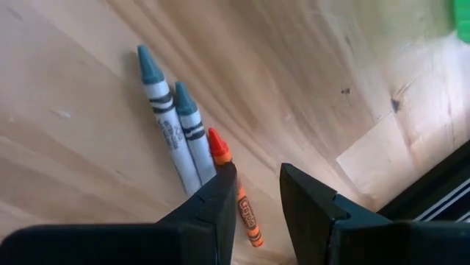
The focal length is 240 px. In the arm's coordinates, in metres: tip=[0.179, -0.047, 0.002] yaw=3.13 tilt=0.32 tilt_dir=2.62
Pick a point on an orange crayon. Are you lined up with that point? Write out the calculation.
Orange crayon: pixel (219, 146)
Going straight down, the gripper lands at: (250, 153)
Offset right in the image: about -0.017 m
Offset up in the image: about 0.012 m
Image right, in the arm's axes = (cos(yaw), sin(yaw)) = (cos(3.13), sin(3.13)) = (-1.000, 0.012)
Image up, in the arm's axes = (-sin(yaw), cos(yaw)) = (-0.012, -1.000)
Move = offset right * image right + offset up * image up = -0.017 * (-1.000, 0.012) + 0.012 * (-0.012, -1.000) = (0.017, -0.012) m
Goal = tip + move = (0.179, -0.047) + (0.017, -0.012) = (0.196, -0.059) m
Length of the move = sqrt(0.017^2 + (-0.012)^2) = 0.021 m
Lined up (within 0.02 m)? 0.021 >= 0.02, so no
